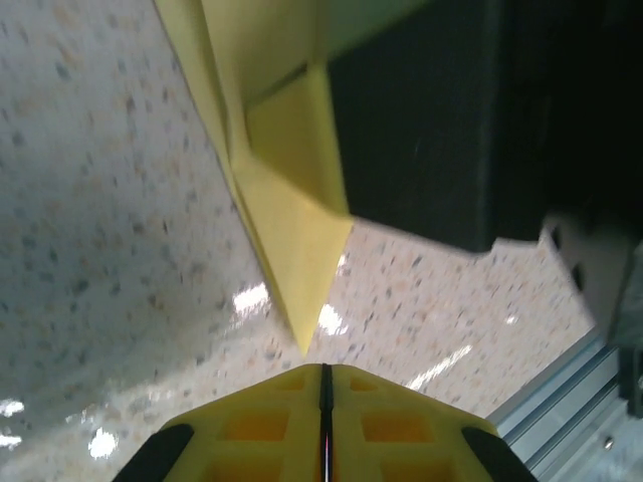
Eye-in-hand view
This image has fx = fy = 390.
1. So is the black block at pixel (432, 121) left of the fingers, or right of them?
right
2. Distance from the end of the fingers to the aluminium rail at pixel (563, 393), please. (Unit: mm) Just the number.
209
3. Relative to the claw's center line in the wrist camera, how far up or down is the black block at pixel (432, 121) (mm)? Just the number. Use signs: + is up.
59
4. How much farther forward along the approach axis is the black block at pixel (432, 121) than the fingertips (mm)? Just the number.
13
